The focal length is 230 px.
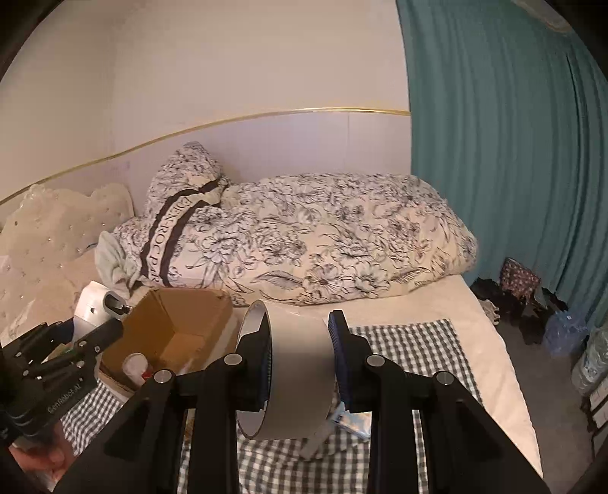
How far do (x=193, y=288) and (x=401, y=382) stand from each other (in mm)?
488

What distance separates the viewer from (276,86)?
1.003 metres

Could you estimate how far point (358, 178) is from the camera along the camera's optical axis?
838 millimetres

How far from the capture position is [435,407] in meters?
0.052

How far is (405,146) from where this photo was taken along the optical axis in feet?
3.453

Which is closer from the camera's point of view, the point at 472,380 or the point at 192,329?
the point at 472,380

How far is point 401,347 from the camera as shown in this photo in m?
0.449

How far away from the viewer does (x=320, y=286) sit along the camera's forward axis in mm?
597

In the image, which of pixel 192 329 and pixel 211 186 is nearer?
pixel 192 329

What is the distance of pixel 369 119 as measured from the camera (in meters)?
1.023

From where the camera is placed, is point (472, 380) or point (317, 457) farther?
point (472, 380)

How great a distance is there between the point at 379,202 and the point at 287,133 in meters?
0.696

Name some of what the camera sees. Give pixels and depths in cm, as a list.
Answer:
- box [179, 327]: 53.1 cm
- white packet [353, 418]: 31.2 cm

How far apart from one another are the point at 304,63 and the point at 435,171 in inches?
36.39

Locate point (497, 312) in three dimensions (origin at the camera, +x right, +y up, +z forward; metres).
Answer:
(1.294, -0.378, 1.134)

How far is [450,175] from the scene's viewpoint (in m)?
1.100

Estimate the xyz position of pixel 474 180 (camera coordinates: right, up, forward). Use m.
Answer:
(1.022, 0.446, 1.076)

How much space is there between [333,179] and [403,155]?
0.542 meters
